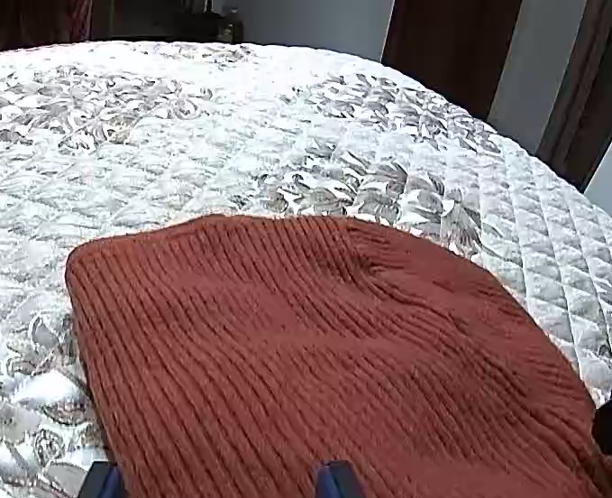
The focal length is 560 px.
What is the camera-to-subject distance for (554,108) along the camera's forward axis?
275.4 cm

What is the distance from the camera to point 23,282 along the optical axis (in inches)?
9.06

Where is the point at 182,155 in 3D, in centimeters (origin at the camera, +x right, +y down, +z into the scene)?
(-8.1, -6.3, 36.2)

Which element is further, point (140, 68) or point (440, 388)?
point (140, 68)

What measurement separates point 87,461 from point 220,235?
0.350ft

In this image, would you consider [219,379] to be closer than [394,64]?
Yes

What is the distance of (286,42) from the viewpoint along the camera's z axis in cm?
290.4

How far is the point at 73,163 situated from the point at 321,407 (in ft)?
0.82

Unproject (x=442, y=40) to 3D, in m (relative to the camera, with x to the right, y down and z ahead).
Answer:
(0.716, -1.069, 2.642)

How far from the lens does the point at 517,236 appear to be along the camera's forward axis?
37.0 cm

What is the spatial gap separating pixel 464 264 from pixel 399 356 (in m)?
0.08

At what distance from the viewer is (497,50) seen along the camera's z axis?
290.2cm

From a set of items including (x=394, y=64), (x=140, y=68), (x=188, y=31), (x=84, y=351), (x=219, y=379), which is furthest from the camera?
(x=188, y=31)

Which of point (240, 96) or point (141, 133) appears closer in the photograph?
point (141, 133)

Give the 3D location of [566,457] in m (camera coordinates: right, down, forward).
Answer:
(0.088, 0.064, 0.159)

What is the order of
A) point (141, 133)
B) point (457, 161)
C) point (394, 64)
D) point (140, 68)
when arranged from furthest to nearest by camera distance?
point (394, 64) > point (140, 68) > point (457, 161) > point (141, 133)

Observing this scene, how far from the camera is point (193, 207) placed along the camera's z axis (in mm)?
308

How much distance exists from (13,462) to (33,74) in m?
0.42

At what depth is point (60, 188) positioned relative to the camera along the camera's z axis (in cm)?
30.2

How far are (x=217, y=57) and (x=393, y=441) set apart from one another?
0.52 meters

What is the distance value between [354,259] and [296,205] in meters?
0.11

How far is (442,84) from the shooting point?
281.8cm

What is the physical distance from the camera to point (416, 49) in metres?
2.55
